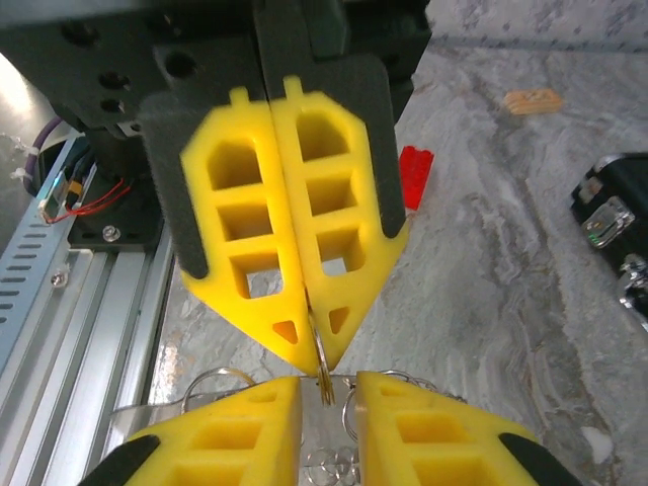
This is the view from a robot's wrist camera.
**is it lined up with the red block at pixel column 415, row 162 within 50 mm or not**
No.

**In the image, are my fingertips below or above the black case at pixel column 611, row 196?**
Below.

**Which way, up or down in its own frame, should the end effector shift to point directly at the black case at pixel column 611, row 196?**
Down.

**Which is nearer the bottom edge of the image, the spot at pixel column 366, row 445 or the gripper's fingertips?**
The spot at pixel column 366, row 445.

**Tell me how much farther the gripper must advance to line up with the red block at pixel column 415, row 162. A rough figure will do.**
307 mm.

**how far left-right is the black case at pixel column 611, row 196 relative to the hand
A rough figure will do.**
Right 235 mm.

